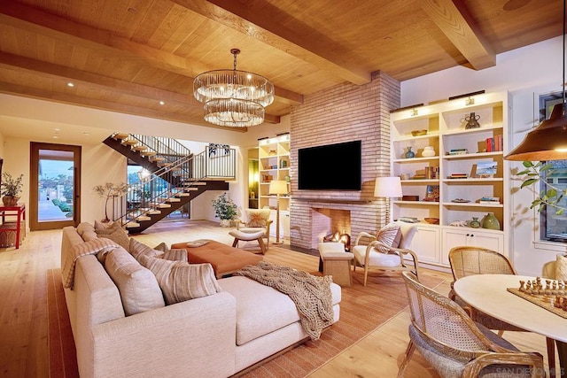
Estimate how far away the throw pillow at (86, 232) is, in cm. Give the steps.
Endpoints: (82, 222), (89, 240)
True span ≈ 25.6 cm
Span in pixels = sqrt((89 - 82)^2 + (240 - 222)^2) = 19 px
Focal length ≈ 280 px
Distance from the camera = focal length * true span / span in pixels = 280 * 25.6 / 19 = 377.3 cm
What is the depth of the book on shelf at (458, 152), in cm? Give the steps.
Endpoints: (445, 152), (468, 150)
True span ≈ 35.3 cm
Span in pixels = sqrt((468 - 445)^2 + (152 - 150)^2) = 23 px
Distance from the camera = focal length * true span / span in pixels = 280 * 35.3 / 23 = 429.7 cm
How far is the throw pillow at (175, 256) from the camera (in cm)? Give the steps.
Endpoints: (162, 254), (187, 257)
True span ≈ 25.1 cm
Span in pixels = sqrt((187 - 162)^2 + (257 - 254)^2) = 25 px
Distance from the camera = focal length * true span / span in pixels = 280 * 25.1 / 25 = 281.1 cm
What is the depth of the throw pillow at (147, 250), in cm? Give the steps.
Endpoints: (129, 239), (162, 254)
True span ≈ 33.1 cm
Span in pixels = sqrt((162 - 129)^2 + (254 - 239)^2) = 36 px
Distance from the camera = focal length * true span / span in pixels = 280 * 33.1 / 36 = 257.4 cm
